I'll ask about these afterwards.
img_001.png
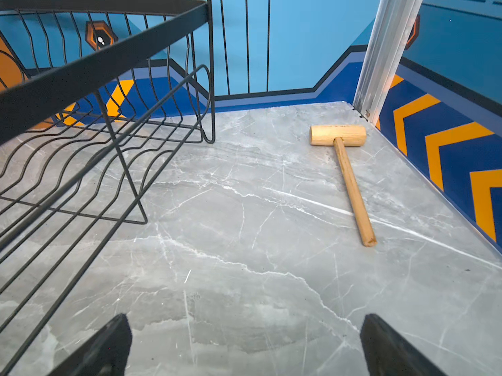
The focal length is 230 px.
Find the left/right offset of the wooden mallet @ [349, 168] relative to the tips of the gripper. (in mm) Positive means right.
123
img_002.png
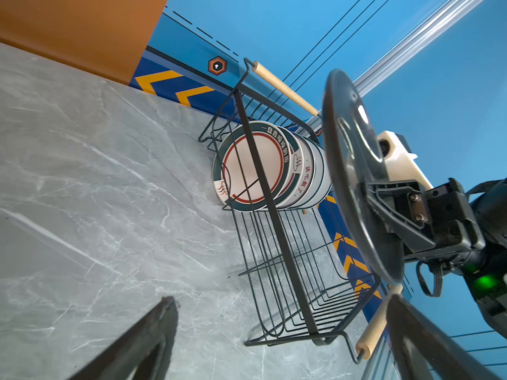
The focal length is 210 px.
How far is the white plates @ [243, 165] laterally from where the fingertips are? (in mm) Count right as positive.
-78
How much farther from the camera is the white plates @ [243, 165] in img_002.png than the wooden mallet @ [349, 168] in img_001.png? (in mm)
177
